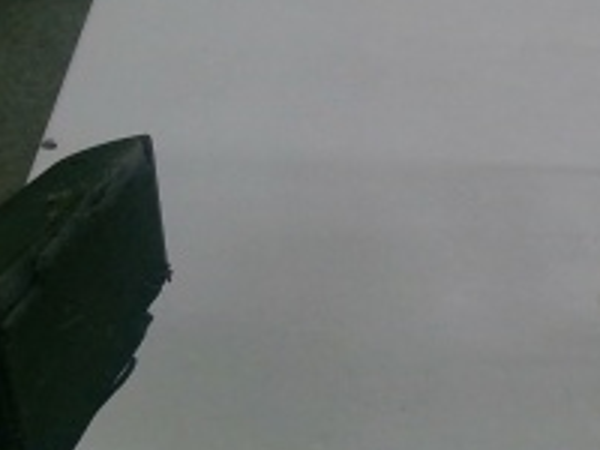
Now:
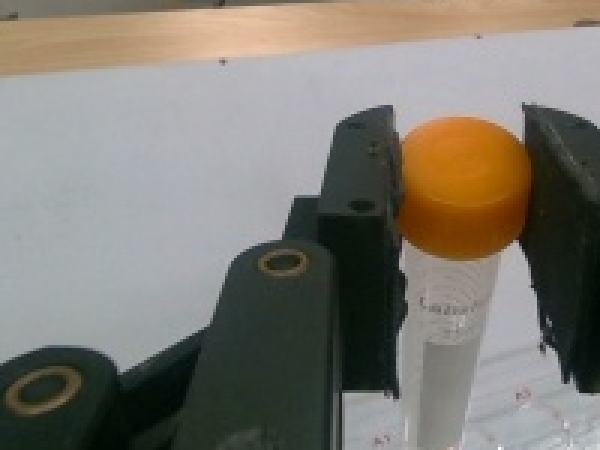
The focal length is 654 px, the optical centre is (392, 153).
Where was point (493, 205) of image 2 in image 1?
moved
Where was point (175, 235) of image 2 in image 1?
out of view
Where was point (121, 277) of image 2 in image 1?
out of view
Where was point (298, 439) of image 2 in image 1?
on the gripper
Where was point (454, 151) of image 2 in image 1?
out of view
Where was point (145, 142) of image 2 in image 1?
out of view
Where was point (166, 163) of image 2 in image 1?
out of view
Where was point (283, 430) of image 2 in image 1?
on the gripper
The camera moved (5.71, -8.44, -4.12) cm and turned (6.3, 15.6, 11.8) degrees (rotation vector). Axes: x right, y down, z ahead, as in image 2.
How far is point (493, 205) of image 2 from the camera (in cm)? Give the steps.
In image 1: it moved, so can't triangulate
Depth by eye ≈ 9.6 cm
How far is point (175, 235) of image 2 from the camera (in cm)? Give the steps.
In image 1: out of view, so can't triangulate
Depth by eye ≈ 31.6 cm
